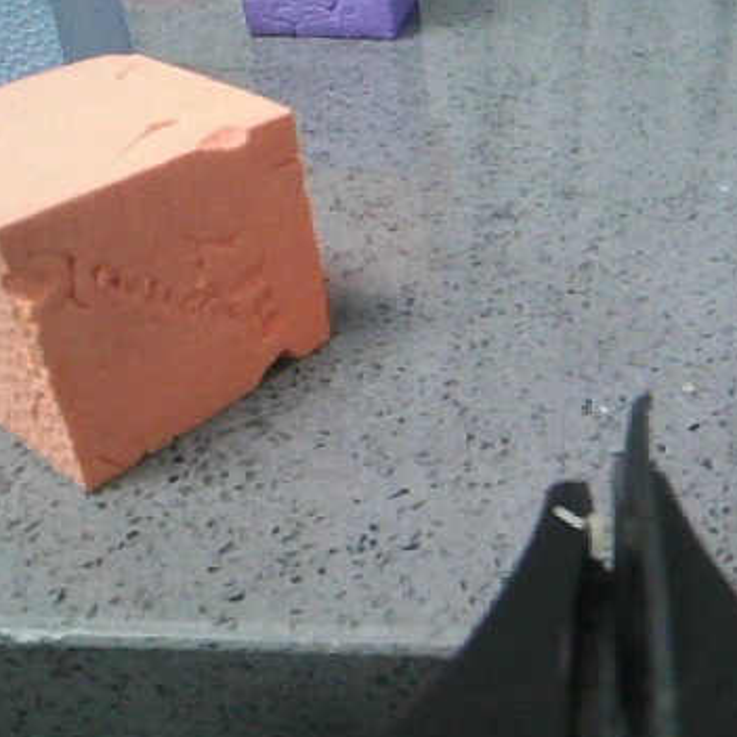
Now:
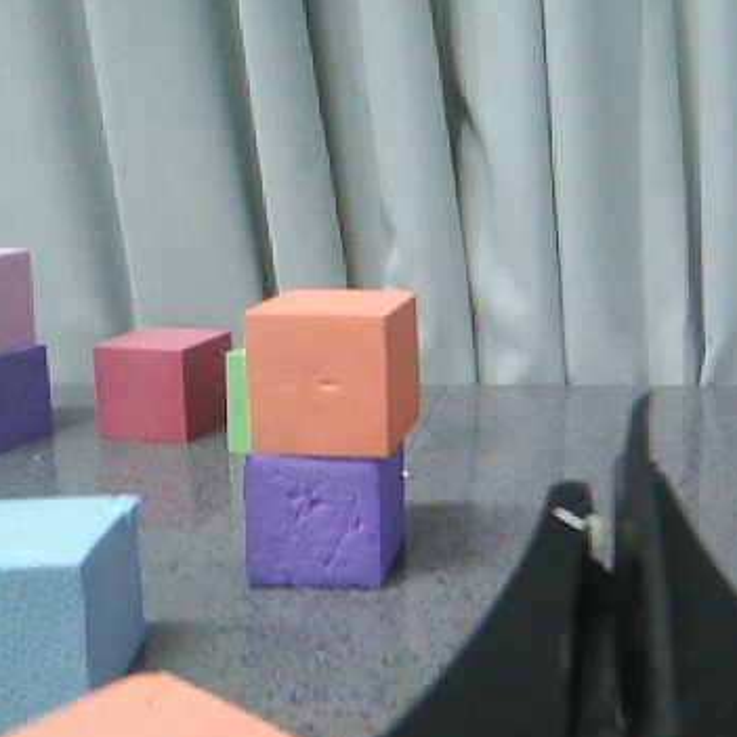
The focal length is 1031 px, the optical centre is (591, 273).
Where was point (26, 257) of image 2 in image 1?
out of view
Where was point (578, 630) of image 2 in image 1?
on the gripper
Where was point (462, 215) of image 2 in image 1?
out of view
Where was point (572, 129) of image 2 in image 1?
out of view
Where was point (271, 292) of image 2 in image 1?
out of view
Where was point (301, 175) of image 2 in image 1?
out of view
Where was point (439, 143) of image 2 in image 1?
out of view
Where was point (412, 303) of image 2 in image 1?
out of view
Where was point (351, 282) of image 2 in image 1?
out of view
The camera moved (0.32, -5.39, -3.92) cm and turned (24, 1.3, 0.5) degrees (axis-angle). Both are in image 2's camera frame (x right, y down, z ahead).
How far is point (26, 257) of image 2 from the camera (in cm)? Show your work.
Same point in image 1: out of view, so can't triangulate
Estimated depth ≈ 65.6 cm
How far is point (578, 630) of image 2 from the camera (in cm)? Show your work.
Same point in image 1: it moves with the camera, so can't triangulate
Estimated depth ≈ 8.4 cm
